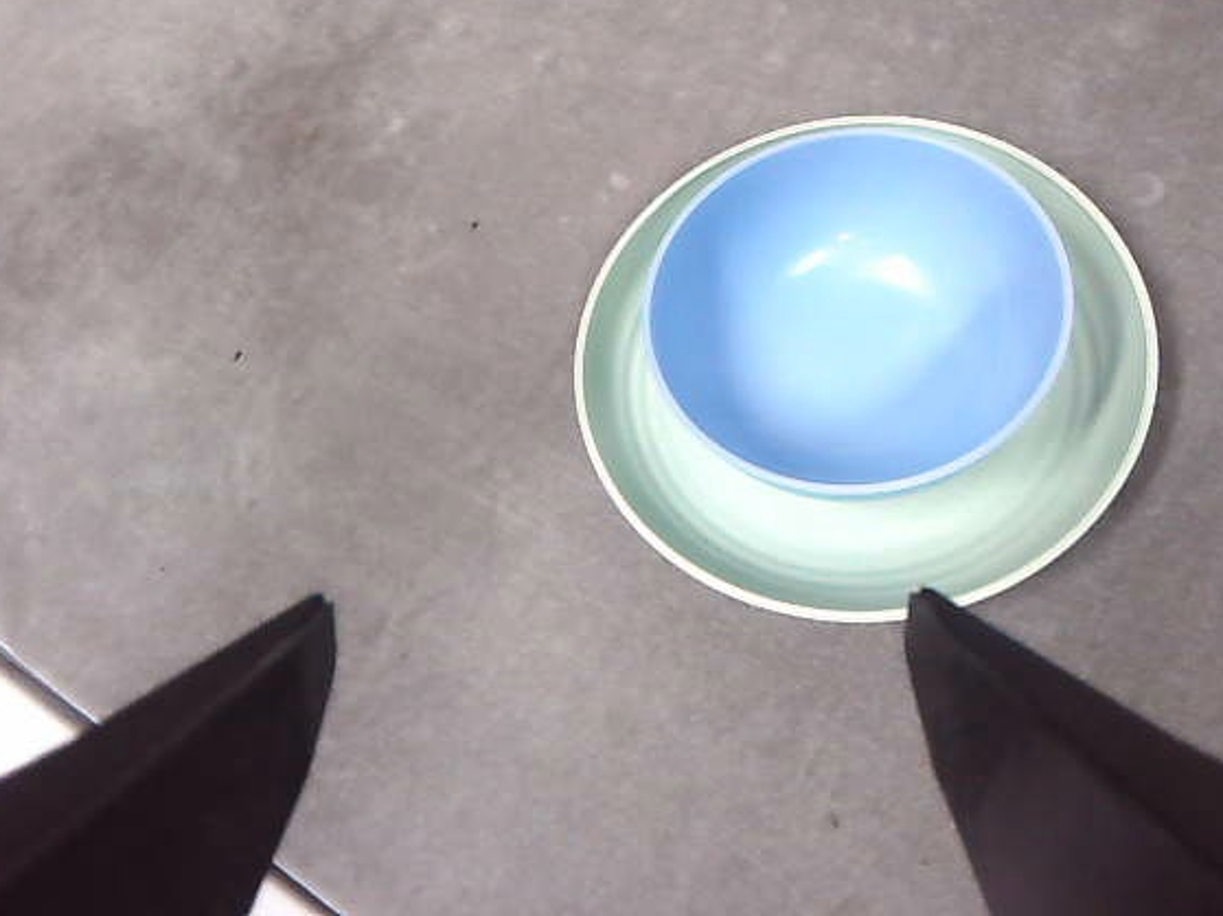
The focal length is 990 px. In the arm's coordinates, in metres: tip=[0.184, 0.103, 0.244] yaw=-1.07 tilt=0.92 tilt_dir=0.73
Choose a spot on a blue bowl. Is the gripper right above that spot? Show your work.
Blue bowl: at (862, 296)
Where the gripper would land: (820, 824)
Gap right in the picture ≈ 0.035 m
Gap up in the picture ≈ 0.188 m
Picture right, in the arm's axes = (cos(yaw), sin(yaw)) = (cos(-1.07), sin(-1.07)) = (0.480, -0.877)
Picture up, in the arm's axes = (-sin(yaw), cos(yaw)) = (0.877, 0.480)
Move = gap right × picture right + gap up × picture up = 0.035 × (0.480, -0.877) + 0.188 × (0.877, 0.480) = (0.182, 0.060) m
New position = tip + move = (0.184, 0.103) + (0.182, 0.060) = (0.366, 0.163) m
Distance to move = √(0.182² + 0.060²) = 0.192 m
Lined up (within 0.02 m)? 0.192 ≥ 0.02, so no
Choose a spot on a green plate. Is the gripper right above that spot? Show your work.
Green plate: at (969, 533)
Where the gripper would land: (820, 824)
Gap right in the picture ≈ 0.059 m
Gap up in the picture ≈ 0.089 m
Picture right, in the arm's axes = (cos(yaw), sin(yaw)) = (cos(-1.07), sin(-1.07)) = (0.480, -0.877)
Picture up, in the arm's axes = (-sin(yaw), cos(yaw)) = (0.877, 0.480)
Move = gap right × picture right + gap up × picture up = 0.059 × (0.480, -0.877) + 0.089 × (0.877, 0.480) = (0.106, -0.009) m
New position = tip + move = (0.184, 0.103) + (0.106, -0.009) = (0.290, 0.094) m
Distance to move = √(0.106² + (-0.009)²) = 0.106 m
Lined up (within 0.02 m)? 0.106 ≥ 0.02, so no
